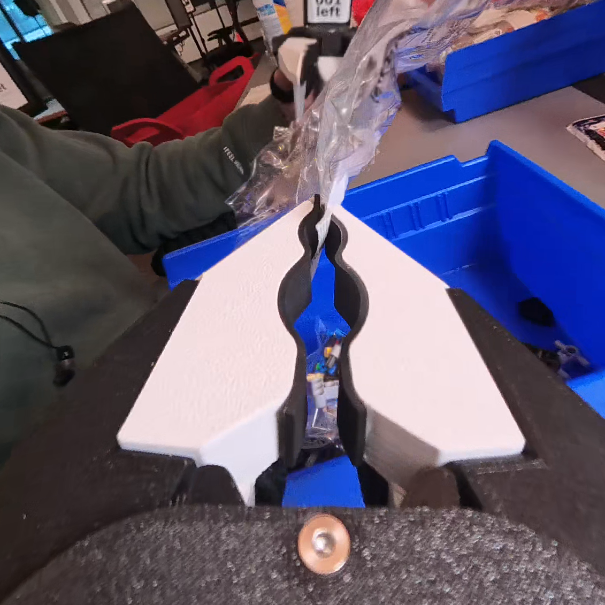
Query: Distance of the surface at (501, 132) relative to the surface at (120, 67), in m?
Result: 1.126 meters
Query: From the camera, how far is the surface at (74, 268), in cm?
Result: 41.3 centimeters
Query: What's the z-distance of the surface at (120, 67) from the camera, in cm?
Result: 118.4 centimeters
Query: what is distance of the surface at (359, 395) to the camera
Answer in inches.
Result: 2.9 inches
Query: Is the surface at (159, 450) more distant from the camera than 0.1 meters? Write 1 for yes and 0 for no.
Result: 0
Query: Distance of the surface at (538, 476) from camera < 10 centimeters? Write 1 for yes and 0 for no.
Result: 1
